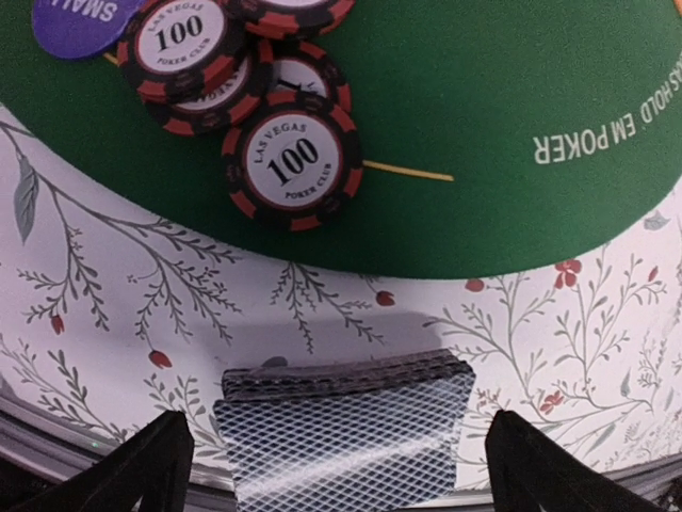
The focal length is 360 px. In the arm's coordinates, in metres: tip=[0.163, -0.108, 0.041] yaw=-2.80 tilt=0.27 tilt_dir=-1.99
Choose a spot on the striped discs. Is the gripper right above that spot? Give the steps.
Striped discs: pixel (293, 160)
Where the gripper would land: (331, 407)
Offset right in the picture ≈ -0.009 m
Offset up in the picture ≈ 0.074 m
Picture right, in the arm's axes = (cos(yaw), sin(yaw)) = (cos(-2.80), sin(-2.80)) = (-0.942, -0.335)
Picture up, in the arm's axes = (-sin(yaw), cos(yaw)) = (0.335, -0.942)
Move = offset right · picture right + offset up · picture up = -0.009 · (-0.942, -0.335) + 0.074 · (0.335, -0.942) = (0.033, -0.067) m
Target = tip + move = (0.163, -0.108) + (0.033, -0.067) = (0.196, -0.175) m
Length of the move = √(0.033² + (-0.067)²) = 0.075 m
Lined up (within 0.02 m)? 0.075 ≥ 0.02, so no
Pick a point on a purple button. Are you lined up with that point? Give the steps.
Purple button: pixel (76, 21)
Where the gripper would land: (331, 407)
Offset right in the picture ≈ -0.079 m
Offset up in the picture ≈ 0.125 m
Picture right, in the arm's axes = (cos(yaw), sin(yaw)) = (cos(-2.80), sin(-2.80)) = (-0.942, -0.335)
Picture up, in the arm's axes = (-sin(yaw), cos(yaw)) = (0.335, -0.942)
Move = offset right · picture right + offset up · picture up = -0.079 · (-0.942, -0.335) + 0.125 · (0.335, -0.942) = (0.116, -0.091) m
Target = tip + move = (0.163, -0.108) + (0.116, -0.091) = (0.279, -0.199) m
Length of the move = √(0.116² + (-0.091)²) = 0.147 m
Lined up (within 0.02 m)? 0.147 ≥ 0.02, so no
